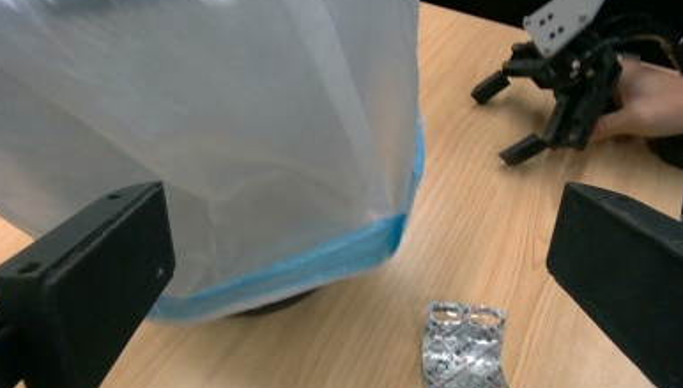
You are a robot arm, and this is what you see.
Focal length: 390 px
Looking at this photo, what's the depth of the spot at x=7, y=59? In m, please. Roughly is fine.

I'd estimate 0.09 metres.

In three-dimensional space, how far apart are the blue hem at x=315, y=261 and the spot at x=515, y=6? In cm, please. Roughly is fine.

Estimated: 149 centimetres.

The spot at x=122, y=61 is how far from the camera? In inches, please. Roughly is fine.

That's 4 inches.

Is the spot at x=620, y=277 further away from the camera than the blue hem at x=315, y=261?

Nope

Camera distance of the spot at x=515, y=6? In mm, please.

1349 millimetres from the camera.

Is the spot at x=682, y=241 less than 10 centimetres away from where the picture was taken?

Yep

